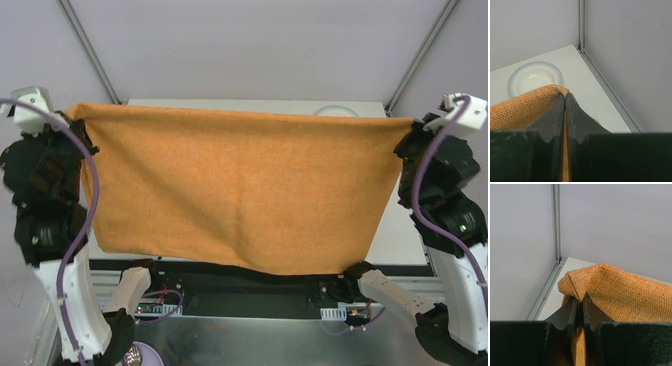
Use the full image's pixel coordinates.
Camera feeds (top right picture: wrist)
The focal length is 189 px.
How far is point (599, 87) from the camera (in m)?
0.71
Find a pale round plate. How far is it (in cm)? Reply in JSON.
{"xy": [533, 77], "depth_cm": 74.3}
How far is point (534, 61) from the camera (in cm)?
77.0
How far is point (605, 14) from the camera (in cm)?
61.7
